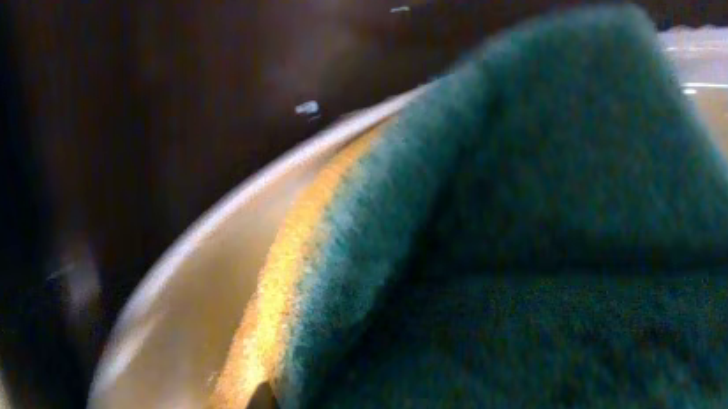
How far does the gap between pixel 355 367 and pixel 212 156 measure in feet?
0.145

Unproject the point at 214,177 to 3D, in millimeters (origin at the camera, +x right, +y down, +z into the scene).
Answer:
(-27, -5, 102)

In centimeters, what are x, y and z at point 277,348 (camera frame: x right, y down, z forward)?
(-1.4, 2.3, 9.1)

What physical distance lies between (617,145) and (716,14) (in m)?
0.024

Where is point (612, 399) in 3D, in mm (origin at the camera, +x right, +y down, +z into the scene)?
(45, 35, 107)

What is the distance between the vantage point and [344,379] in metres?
0.094

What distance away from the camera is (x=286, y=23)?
0.297ft

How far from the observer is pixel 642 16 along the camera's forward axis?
3.52 inches

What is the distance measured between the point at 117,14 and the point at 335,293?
57mm

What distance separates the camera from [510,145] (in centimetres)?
10.1

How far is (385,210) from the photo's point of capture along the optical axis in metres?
0.097

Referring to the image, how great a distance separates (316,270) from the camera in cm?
9.4

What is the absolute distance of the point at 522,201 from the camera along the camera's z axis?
10.4cm

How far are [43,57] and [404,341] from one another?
0.076 m

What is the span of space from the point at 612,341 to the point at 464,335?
0.091 ft

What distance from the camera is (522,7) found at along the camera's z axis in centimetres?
8.9

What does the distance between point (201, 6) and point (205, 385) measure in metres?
0.069

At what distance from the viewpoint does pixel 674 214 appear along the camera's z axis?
0.349ft
